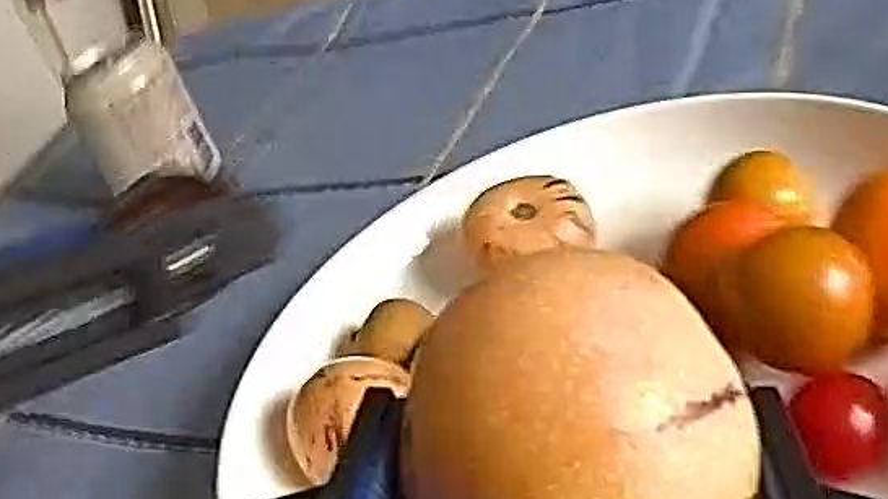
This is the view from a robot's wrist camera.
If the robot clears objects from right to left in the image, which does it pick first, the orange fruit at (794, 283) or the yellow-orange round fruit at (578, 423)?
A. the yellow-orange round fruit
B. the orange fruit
B. the orange fruit
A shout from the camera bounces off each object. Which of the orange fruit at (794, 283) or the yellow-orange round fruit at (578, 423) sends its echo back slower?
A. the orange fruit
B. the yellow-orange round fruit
A. the orange fruit
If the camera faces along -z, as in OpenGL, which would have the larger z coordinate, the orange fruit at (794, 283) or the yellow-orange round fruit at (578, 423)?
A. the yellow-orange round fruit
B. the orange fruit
A. the yellow-orange round fruit
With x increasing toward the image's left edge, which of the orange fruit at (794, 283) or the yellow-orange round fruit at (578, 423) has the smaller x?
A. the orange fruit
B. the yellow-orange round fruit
A. the orange fruit
